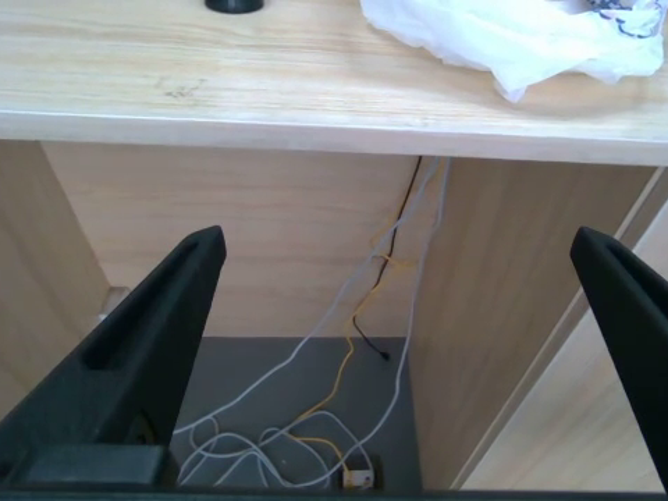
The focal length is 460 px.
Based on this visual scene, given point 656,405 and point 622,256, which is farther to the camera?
point 622,256

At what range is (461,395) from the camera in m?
0.763

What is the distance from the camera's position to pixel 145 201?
915 mm

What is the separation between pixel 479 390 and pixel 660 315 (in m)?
0.643

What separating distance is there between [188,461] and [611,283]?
112.3 cm

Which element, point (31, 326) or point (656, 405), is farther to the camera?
point (31, 326)

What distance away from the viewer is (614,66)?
30.5 centimetres

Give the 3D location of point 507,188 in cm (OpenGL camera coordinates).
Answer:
(22.5, 8.0, -58.3)

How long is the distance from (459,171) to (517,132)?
0.485 meters

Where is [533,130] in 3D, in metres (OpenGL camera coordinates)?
(0.133, 0.080, -0.297)

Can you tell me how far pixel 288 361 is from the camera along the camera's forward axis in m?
1.190

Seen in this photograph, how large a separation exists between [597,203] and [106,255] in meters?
0.969

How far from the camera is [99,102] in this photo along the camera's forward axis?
30.4 cm

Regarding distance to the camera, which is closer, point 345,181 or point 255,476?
point 345,181

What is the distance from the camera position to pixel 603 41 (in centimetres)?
28.9

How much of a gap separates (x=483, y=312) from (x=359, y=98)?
456 millimetres

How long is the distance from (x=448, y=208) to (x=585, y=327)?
1.407ft

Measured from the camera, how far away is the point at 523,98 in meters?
0.321

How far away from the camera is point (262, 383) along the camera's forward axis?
45.46 inches

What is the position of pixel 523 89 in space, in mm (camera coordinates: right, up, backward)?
(130, 110, -307)

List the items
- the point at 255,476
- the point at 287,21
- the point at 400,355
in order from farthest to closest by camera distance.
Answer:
the point at 400,355 → the point at 255,476 → the point at 287,21

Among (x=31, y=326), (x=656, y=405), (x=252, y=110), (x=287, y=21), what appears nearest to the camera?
(x=656, y=405)

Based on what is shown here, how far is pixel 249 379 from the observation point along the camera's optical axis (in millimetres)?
1161
